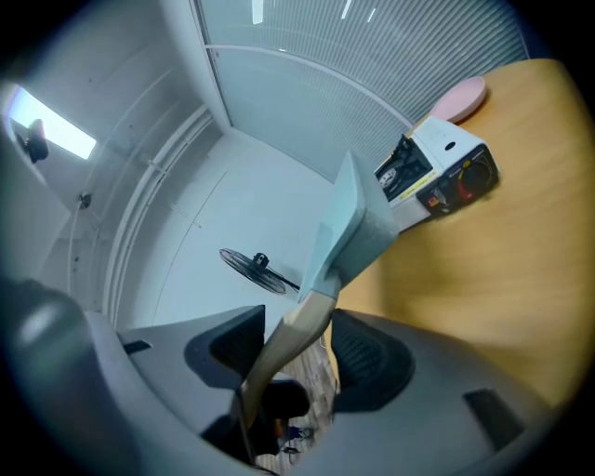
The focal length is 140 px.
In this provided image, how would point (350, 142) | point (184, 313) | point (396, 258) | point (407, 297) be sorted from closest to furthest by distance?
1. point (407, 297)
2. point (396, 258)
3. point (350, 142)
4. point (184, 313)

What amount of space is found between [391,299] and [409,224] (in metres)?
0.148

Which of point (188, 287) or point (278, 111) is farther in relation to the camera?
point (188, 287)

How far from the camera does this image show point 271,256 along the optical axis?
176.3 centimetres

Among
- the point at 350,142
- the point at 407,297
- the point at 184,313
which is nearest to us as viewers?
the point at 407,297

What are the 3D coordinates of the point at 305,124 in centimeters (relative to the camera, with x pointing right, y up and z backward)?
(6.3, 97.0, -101.7)

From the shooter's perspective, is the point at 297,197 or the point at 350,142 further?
the point at 297,197

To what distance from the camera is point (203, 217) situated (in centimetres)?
169.6

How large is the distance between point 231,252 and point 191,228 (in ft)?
3.243

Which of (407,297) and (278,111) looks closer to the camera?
(407,297)

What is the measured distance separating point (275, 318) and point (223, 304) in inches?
28.83

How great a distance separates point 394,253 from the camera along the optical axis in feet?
0.885

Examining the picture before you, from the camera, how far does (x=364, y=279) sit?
1.039 ft

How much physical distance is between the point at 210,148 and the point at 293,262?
2.118 meters

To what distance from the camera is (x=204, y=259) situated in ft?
5.481

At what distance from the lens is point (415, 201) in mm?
193

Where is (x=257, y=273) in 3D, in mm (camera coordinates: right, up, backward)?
(-405, -367, -1331)

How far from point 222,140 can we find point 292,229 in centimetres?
174.7

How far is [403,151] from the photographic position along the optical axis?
274 mm

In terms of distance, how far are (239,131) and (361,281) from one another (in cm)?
215.5

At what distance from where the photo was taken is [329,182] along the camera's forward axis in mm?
1736

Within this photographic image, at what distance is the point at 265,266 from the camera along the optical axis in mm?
1408

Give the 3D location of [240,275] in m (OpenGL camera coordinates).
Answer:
(-0.749, -0.506, -1.710)
